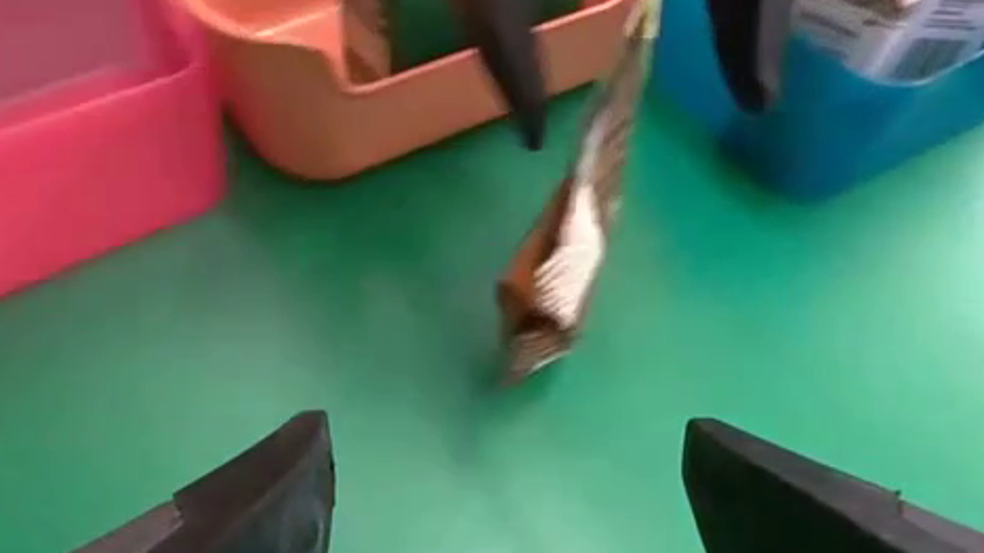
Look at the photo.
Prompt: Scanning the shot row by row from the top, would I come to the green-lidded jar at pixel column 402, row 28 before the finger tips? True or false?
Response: True

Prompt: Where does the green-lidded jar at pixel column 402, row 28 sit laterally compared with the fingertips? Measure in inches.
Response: Left by 1.1 in

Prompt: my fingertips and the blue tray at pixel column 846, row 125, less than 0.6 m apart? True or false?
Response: True

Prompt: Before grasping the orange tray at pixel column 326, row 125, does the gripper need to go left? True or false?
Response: True

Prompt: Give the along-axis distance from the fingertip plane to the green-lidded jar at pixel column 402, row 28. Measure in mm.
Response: 180 mm

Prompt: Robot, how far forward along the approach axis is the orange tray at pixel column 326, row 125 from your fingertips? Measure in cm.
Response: 16.7 cm

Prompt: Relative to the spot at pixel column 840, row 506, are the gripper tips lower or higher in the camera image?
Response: Higher

